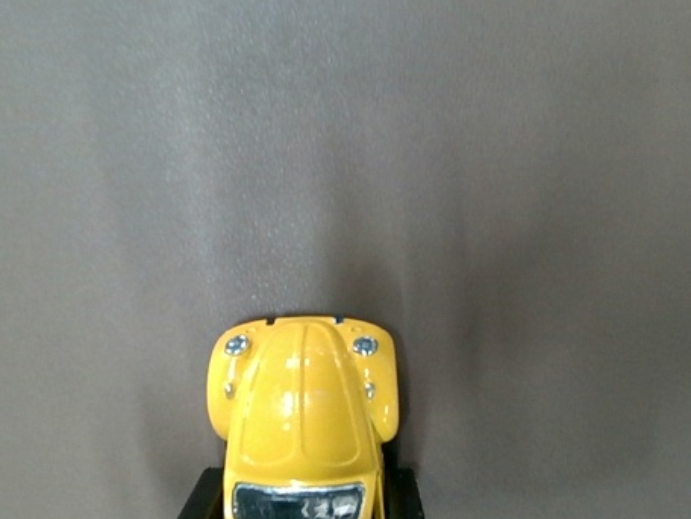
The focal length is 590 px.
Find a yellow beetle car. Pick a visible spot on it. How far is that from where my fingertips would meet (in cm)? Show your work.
Where the fingertips would meet: at (307, 500), depth ≈ 16.4 cm
Yellow beetle car: at (303, 407), depth ≈ 12.7 cm
Ahead = object depth - fingertip depth = 12.7 - 16.4 = -3.7 cm
Right of the fingertips ≈ 0.2 cm
Down from the fingertips ≈ -3.4 cm
Straight-line distance = sqrt(ahead^2 + right^2 + down^2) = sqrt((-3.7)^2 + 0.2^2 + (-3.4)^2) = 5.0 cm
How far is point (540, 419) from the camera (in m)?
0.149
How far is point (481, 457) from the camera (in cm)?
15.1
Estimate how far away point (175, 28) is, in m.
0.139
